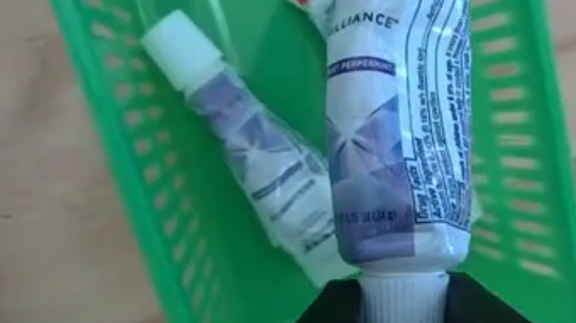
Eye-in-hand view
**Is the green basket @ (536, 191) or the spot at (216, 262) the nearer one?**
green basket @ (536, 191)

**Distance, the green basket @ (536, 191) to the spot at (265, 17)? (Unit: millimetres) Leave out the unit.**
104

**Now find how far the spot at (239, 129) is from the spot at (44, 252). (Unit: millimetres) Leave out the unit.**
78

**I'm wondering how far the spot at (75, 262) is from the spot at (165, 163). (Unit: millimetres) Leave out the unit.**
51

